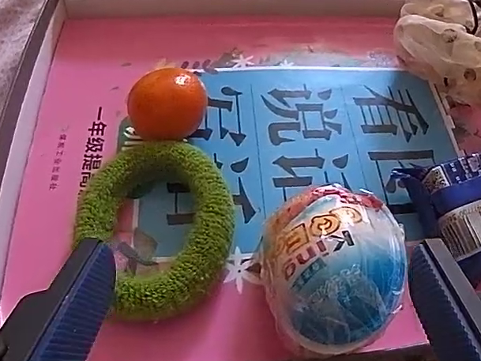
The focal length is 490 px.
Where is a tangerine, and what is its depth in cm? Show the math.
Location: (166, 103)
Edge pixels: (125, 103), (208, 103)
Span in pixels = 208 - 125 = 83 px
Real span ≈ 3.9 cm
Distance from the camera = focal length × real span / span in pixels = 490 × 3.9 / 83 = 23.0 cm
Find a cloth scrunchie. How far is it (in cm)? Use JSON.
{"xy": [456, 42], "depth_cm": 23.3}
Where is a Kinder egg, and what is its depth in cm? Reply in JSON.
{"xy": [334, 271], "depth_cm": 14.4}
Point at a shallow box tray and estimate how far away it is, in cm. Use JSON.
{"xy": [14, 121], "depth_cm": 21.5}
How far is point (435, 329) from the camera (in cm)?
9.4
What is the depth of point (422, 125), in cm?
26.1
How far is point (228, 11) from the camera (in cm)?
30.4
